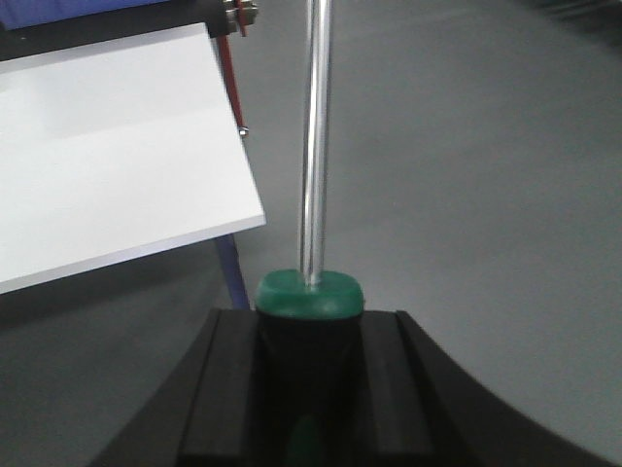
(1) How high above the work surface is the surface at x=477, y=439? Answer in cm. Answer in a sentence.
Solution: It's 38.6 centimetres up.
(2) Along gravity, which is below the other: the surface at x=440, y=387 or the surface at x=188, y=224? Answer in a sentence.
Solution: The surface at x=188, y=224 is lower.
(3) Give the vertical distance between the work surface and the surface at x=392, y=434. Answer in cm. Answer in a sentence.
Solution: Its height is 37.8 centimetres.
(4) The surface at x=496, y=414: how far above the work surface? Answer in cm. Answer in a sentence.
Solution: Its height is 38.1 centimetres.
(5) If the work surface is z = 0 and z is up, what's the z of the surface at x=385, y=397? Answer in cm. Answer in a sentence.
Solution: Its height is 37.4 centimetres.
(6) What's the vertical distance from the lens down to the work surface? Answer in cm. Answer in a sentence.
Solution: The camera is at 45.6 centimetres.
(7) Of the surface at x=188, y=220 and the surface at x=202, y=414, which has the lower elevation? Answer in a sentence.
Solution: It's the surface at x=188, y=220.
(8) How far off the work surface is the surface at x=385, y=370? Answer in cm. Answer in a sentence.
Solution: Its height is 37.1 centimetres.
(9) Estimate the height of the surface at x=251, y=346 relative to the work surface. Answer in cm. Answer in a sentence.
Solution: It's 37.2 centimetres up.
